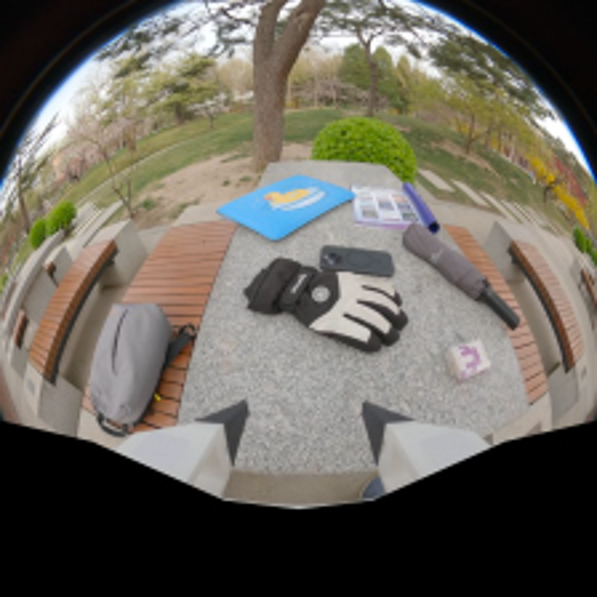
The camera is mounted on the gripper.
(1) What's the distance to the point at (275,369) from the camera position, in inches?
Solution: 12.3 in from the camera.
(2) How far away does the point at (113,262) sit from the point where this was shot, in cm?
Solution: Depth: 132.0 cm.
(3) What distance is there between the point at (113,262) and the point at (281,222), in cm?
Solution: 157.1 cm or so.
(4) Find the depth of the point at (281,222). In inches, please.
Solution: Approximately 21.1 in.
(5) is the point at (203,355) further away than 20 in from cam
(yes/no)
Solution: No.
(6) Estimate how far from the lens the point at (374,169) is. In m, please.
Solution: It's roughly 0.909 m from the lens.
